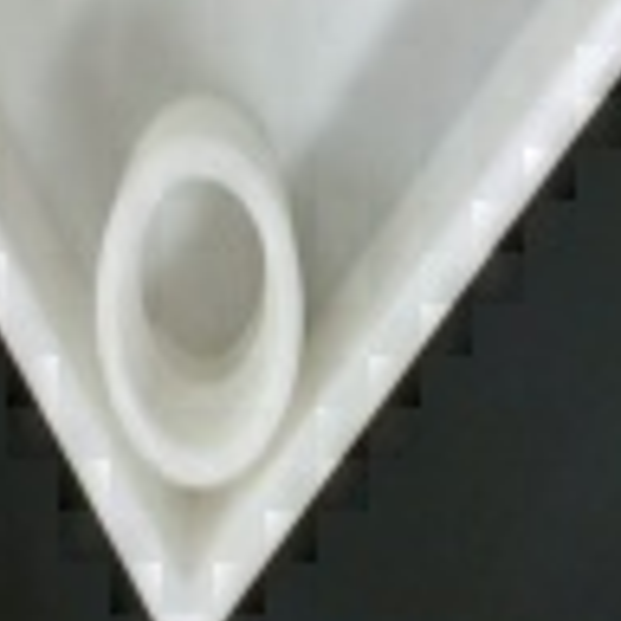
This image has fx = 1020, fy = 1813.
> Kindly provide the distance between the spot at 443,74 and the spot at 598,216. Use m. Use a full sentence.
The vector from the spot at 443,74 to the spot at 598,216 has a length of 0.033 metres.
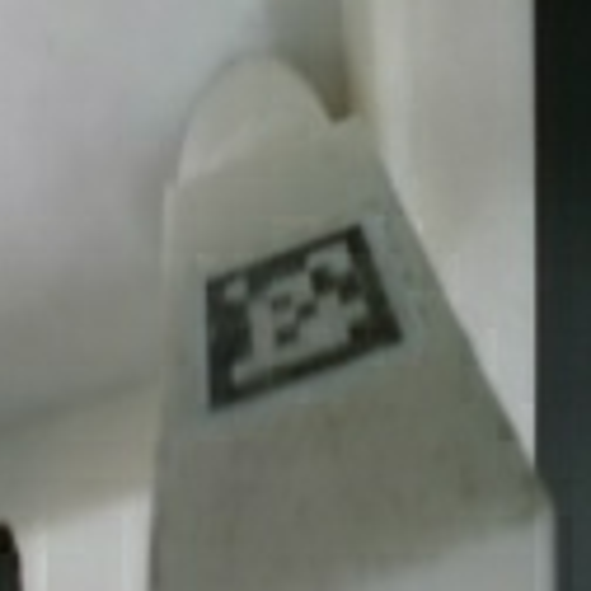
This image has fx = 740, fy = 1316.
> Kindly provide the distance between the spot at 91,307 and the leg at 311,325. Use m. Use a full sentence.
The vector from the spot at 91,307 to the leg at 311,325 has a length of 0.077 metres.
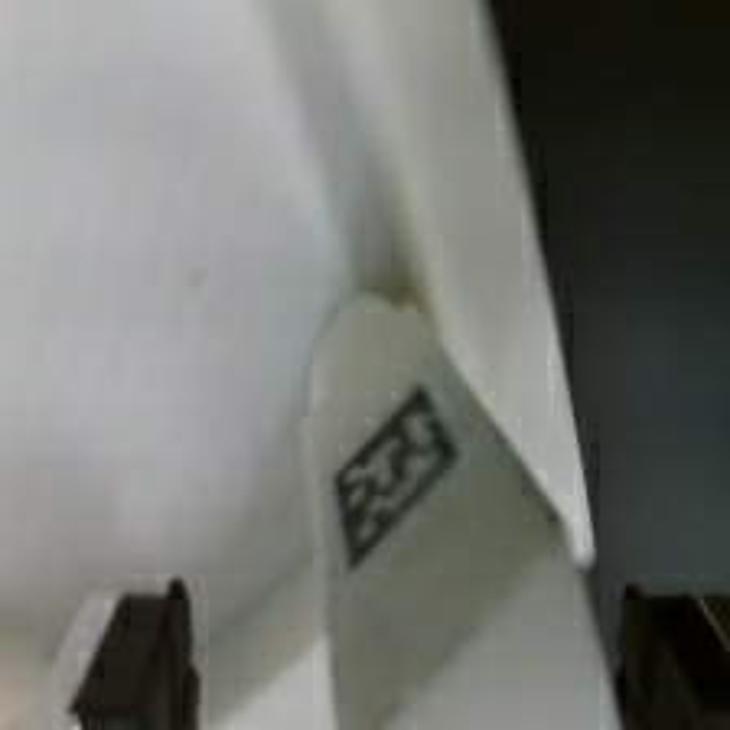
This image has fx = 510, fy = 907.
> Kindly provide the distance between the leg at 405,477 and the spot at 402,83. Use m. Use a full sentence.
The vector from the leg at 405,477 to the spot at 402,83 has a length of 0.052 metres.
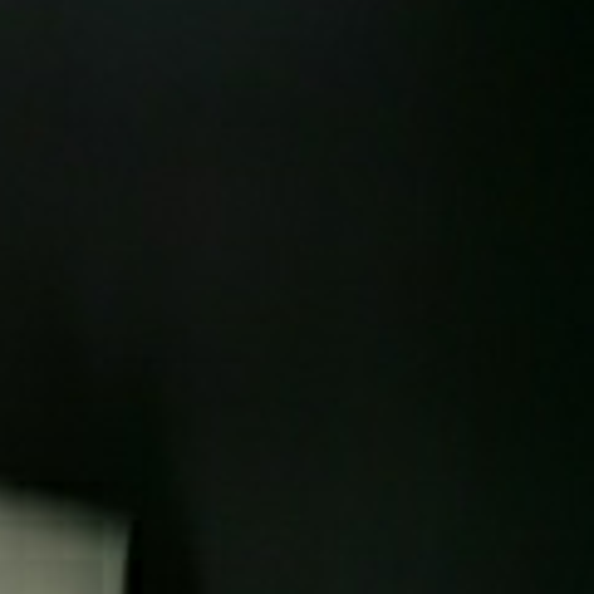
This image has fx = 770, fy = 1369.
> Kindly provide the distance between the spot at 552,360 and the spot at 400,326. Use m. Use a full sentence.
The vector from the spot at 552,360 to the spot at 400,326 has a length of 0.032 metres.
